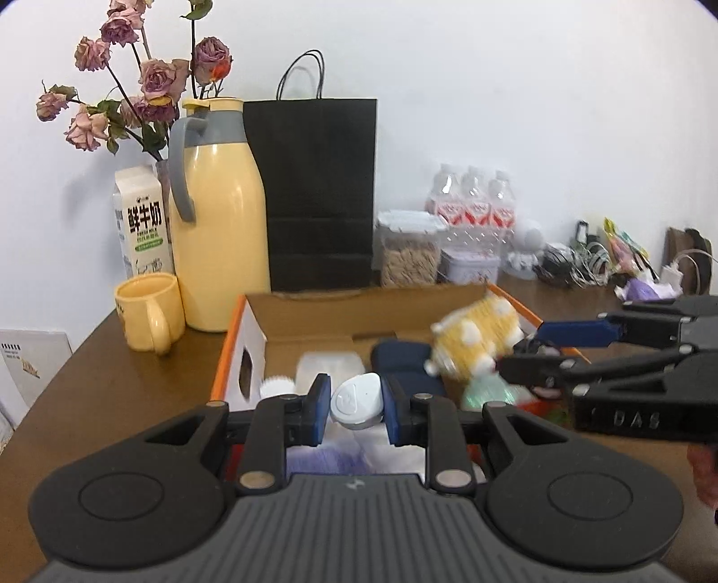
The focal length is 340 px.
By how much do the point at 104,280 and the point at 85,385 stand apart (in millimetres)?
448

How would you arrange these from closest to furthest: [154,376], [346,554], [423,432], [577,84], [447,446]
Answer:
[346,554] → [447,446] → [423,432] → [154,376] → [577,84]

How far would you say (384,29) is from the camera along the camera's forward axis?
496 millimetres

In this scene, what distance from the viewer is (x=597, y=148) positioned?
24.97 inches

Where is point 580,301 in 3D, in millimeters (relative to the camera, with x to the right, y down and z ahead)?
(457, 4, 576)

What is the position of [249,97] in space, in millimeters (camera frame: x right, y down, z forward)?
(-203, -382, 527)

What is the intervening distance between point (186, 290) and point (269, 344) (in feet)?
0.46

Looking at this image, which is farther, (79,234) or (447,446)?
(79,234)

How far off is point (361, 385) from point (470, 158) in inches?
25.04

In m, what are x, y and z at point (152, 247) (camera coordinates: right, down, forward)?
(-0.328, -0.084, 0.461)

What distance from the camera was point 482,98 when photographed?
22.60 inches

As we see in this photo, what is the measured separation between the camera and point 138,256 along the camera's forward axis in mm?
446

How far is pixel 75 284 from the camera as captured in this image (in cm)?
61.6

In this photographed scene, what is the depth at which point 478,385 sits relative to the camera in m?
0.27

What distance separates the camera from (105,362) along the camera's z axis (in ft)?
1.13

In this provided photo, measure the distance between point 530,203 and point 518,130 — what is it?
0.568 ft

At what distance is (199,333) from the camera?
0.42 meters

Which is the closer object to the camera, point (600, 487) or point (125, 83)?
point (600, 487)

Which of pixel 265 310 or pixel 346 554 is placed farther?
pixel 265 310

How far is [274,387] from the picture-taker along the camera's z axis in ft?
1.02

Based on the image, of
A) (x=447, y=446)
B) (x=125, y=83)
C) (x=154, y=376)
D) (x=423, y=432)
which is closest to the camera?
(x=447, y=446)

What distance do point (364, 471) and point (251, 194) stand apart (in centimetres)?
35.7

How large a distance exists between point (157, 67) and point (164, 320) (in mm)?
340
